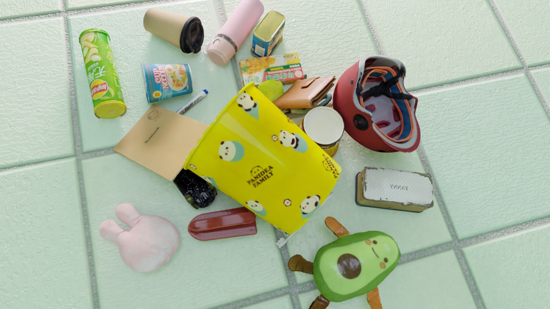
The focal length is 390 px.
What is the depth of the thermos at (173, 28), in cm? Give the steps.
Edges: (143, 25), (204, 37)
Physical size parallel to the image plane ≈ 15.6 cm
Apparent size = sqrt((204 - 143)^2 + (37 - 25)^2) = 62 px
Depth = focal length * physical size / apparent size = 390 * 15.6 / 62 = 98.1 cm
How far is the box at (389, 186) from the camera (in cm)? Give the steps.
Edges: (355, 185), (433, 194)
Physical size parallel to the image plane ≈ 18.3 cm
Apparent size = sqrt((433 - 355)^2 + (194 - 185)^2) = 79 px
Depth = focal length * physical size / apparent size = 390 * 18.3 / 79 = 90.3 cm
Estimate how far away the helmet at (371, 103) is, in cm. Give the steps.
Edges: (376, 55), (376, 151)
Physical size parallel to the image plane ≈ 22.8 cm
Apparent size = 151 - 55 = 96 px
Depth = focal length * physical size / apparent size = 390 * 22.8 / 96 = 92.6 cm
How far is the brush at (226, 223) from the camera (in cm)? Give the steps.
Edges: (187, 228), (255, 219)
Physical size parallel to the image plane ≈ 14.7 cm
Apparent size = sqrt((255 - 187)^2 + (228 - 219)^2) = 69 px
Depth = focal length * physical size / apparent size = 390 * 14.7 / 69 = 83.1 cm
